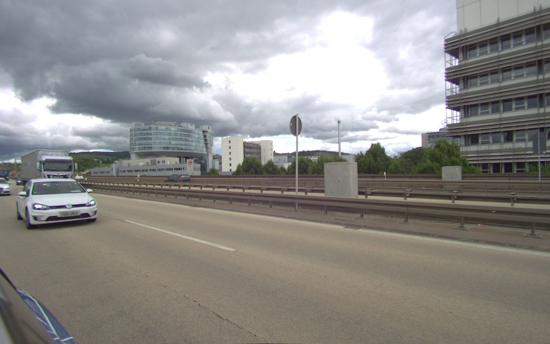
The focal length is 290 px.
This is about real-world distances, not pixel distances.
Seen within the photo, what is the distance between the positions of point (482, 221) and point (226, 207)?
376 inches

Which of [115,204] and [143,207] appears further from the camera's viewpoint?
[115,204]

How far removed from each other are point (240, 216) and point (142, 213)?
458 cm

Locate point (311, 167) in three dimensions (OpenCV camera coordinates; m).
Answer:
(5.65, -0.46, 39.62)

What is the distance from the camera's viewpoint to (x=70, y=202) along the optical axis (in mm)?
9911

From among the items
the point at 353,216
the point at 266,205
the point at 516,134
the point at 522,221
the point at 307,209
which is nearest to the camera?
the point at 522,221

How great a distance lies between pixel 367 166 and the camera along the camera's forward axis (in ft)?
107

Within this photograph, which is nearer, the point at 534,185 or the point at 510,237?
the point at 510,237

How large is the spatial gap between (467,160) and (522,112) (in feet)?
62.3

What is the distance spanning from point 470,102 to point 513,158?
30.8 feet

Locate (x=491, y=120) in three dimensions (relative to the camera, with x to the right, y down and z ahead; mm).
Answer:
(30788, -6847, 39778)

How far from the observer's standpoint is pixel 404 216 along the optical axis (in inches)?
343

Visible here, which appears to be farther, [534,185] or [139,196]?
[139,196]

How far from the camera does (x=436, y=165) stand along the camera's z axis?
27987mm

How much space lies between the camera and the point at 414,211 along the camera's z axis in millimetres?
7548

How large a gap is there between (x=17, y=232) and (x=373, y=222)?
10.3 meters

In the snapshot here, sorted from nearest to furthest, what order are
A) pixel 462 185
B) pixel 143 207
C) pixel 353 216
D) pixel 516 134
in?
1. pixel 353 216
2. pixel 143 207
3. pixel 462 185
4. pixel 516 134

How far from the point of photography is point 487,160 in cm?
4001

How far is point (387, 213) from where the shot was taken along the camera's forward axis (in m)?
9.11

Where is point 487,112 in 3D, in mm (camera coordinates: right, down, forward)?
(31187, -8135, 41204)

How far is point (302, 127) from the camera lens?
11039 mm

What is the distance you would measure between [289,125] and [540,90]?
42675 mm

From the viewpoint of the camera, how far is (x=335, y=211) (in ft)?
33.7
